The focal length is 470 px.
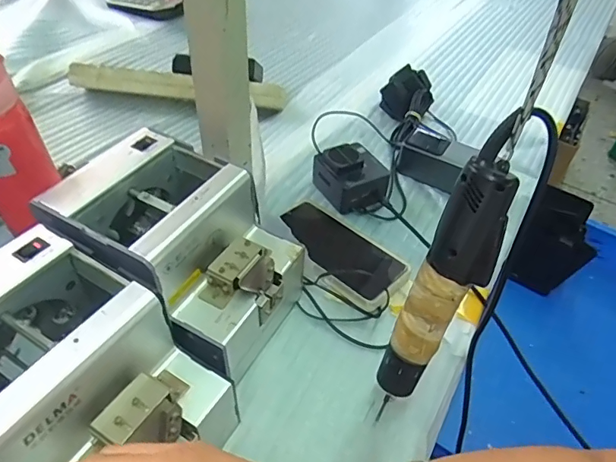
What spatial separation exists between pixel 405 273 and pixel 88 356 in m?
0.321

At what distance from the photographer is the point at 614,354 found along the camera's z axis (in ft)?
2.423

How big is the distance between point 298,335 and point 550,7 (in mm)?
852

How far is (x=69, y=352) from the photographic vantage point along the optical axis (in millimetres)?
288

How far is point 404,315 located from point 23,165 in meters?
0.367

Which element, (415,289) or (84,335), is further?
(415,289)

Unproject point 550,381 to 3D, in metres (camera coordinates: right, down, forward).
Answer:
(0.374, 0.233, 0.707)

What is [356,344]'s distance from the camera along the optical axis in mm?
458

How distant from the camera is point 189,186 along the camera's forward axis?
46.6 centimetres

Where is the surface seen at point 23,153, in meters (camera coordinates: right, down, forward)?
(-0.258, -0.070, 0.443)

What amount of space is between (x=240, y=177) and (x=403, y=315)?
0.182 meters

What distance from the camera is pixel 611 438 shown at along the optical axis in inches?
26.18

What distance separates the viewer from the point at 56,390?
0.915 feet

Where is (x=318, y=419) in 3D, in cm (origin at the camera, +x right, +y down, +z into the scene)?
(1.0, 16.2, 40.5)

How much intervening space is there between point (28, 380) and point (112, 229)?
0.169 meters

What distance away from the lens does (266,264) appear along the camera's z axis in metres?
0.412

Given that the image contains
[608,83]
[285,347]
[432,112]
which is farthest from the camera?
[608,83]

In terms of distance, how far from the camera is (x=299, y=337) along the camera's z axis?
1.500 ft

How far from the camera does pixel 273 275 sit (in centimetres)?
41.3

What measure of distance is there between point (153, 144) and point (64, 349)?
208 millimetres

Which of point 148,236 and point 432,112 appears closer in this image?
point 148,236

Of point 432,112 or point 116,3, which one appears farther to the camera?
point 116,3

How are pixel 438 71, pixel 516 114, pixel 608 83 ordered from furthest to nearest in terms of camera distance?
1. pixel 608 83
2. pixel 438 71
3. pixel 516 114
